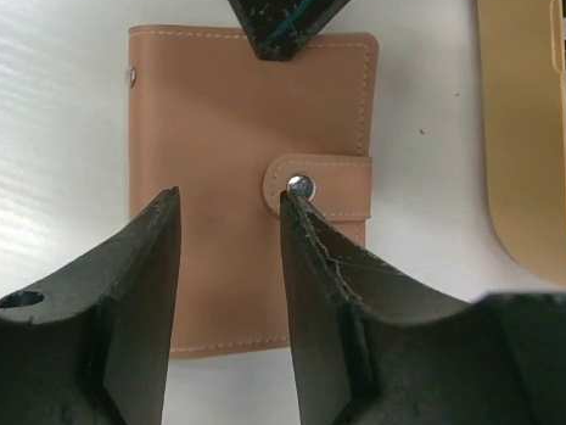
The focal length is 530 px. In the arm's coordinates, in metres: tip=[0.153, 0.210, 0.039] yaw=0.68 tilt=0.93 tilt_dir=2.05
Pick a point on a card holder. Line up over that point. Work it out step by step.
Card holder: at (246, 124)
Spot straight below the gripper: (216, 193)
Error right in the picture ≈ 0.010 m
Error up in the picture ≈ 0.022 m
Picture right, in the arm's axes = (cos(yaw), sin(yaw)) = (cos(0.68), sin(0.68)) = (0.778, 0.629)
Picture up, in the arm's axes = (-sin(yaw), cos(yaw)) = (-0.629, 0.778)
Move = error right · picture right + error up · picture up = 0.010 · (0.778, 0.629) + 0.022 · (-0.629, 0.778) = (-0.006, 0.023) m
New position = tip + move = (0.153, 0.210) + (-0.006, 0.023) = (0.147, 0.233) m
Distance to move = √((-0.006)² + 0.023²) = 0.024 m
Lined up already (within 0.02 m)? 0.024 ≥ 0.02, so no
